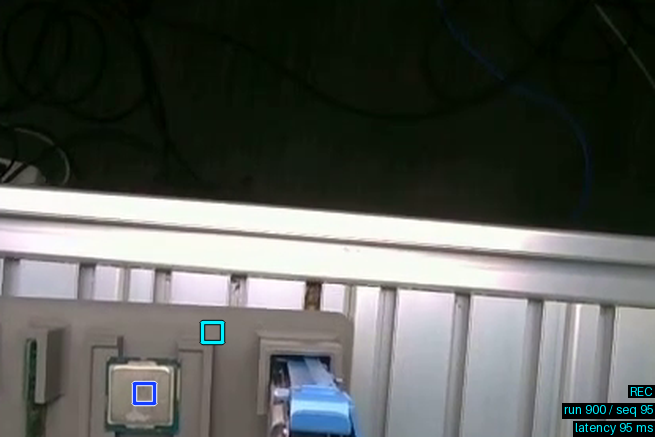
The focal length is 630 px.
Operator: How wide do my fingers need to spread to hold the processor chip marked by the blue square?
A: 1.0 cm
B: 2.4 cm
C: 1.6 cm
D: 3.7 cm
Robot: D
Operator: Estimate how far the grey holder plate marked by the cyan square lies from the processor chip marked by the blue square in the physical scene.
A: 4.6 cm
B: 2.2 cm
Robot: A
